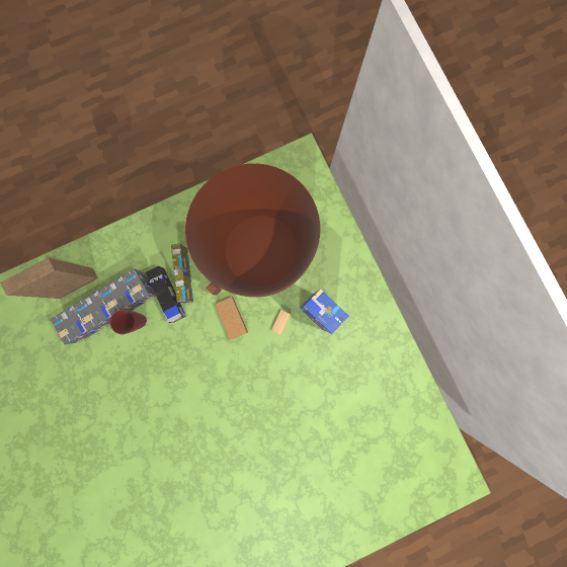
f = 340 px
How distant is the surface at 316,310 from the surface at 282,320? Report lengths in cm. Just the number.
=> 19
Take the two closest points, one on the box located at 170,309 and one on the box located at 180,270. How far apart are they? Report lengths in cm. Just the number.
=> 1
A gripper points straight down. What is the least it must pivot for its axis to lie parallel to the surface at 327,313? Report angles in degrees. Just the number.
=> 90
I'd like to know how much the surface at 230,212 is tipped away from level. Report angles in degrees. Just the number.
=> 75
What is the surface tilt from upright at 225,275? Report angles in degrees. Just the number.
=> 15
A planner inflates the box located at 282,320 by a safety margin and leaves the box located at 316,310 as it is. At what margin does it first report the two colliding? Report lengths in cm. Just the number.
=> 3
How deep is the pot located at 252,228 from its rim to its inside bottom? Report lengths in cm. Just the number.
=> 23
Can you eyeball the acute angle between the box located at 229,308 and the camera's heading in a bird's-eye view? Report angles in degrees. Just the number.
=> 22
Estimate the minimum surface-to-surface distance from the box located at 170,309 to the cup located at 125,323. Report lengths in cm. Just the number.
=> 5
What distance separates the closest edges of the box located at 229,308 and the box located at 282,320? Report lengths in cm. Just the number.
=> 6
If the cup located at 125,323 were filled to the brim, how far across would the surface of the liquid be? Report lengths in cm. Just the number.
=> 5
